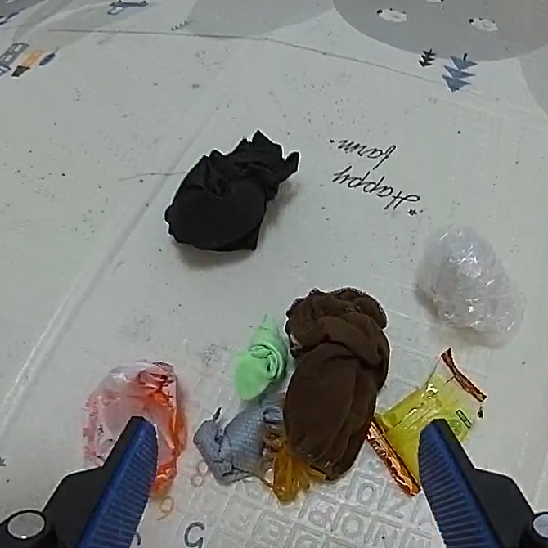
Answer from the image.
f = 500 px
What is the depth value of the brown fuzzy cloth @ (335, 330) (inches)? 12.5 inches
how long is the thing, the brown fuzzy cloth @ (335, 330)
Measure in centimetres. 12.7 centimetres
